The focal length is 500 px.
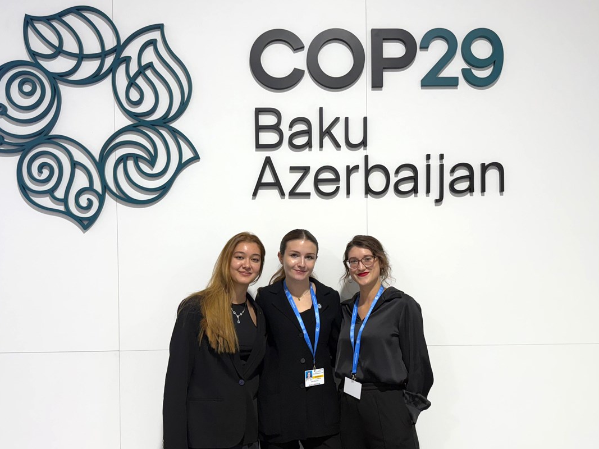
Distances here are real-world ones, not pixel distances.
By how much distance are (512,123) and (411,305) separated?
1.39m

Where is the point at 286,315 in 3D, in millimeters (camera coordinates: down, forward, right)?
(471, 2564, -70)

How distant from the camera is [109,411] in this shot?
9.79ft

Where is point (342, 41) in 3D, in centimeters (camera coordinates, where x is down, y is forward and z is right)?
(-112, 303, 26)

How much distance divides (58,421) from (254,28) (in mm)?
2666

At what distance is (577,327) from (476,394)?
759 mm

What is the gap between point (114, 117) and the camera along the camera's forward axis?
298 cm

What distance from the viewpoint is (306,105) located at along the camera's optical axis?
3029 millimetres

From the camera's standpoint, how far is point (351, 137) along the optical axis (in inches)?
120

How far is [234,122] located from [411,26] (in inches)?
48.4

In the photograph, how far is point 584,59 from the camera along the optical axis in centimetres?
312

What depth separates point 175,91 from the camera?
9.79 ft

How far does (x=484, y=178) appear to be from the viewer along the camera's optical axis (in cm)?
306

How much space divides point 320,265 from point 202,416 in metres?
1.11

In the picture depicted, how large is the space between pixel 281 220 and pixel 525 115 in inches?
64.8

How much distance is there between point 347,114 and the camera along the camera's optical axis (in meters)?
3.04

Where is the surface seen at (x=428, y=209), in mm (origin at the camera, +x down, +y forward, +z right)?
(-95, 3068, 792)

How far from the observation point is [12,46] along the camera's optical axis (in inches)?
116
